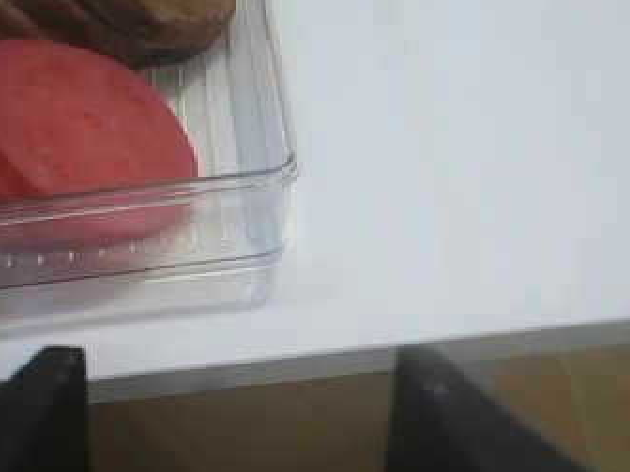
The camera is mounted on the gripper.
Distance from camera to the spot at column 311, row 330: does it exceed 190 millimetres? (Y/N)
Y
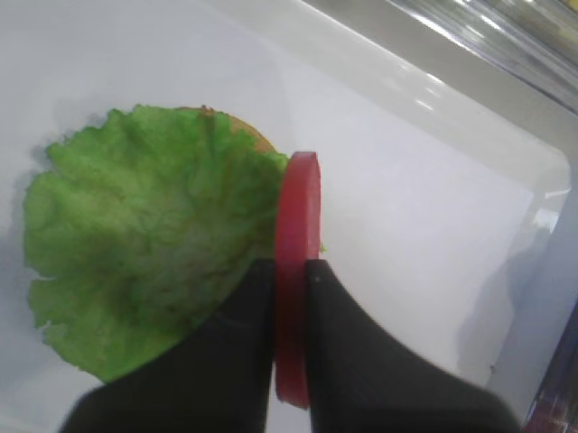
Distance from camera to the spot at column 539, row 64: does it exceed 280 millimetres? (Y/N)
N
